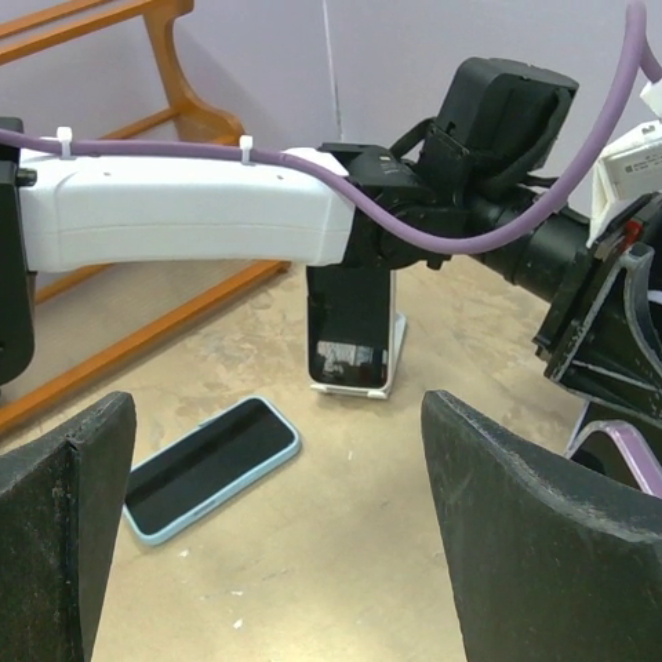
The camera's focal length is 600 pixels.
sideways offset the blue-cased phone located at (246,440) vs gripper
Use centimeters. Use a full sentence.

The lateral move that lines the hand up with the blue-cased phone located at (246,440) is 3.1 centimeters left.

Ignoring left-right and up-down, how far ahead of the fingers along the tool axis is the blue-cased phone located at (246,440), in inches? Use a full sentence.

For the fingertips to be even with the blue-cased phone located at (246,440), the arm must advance 6.7 inches.

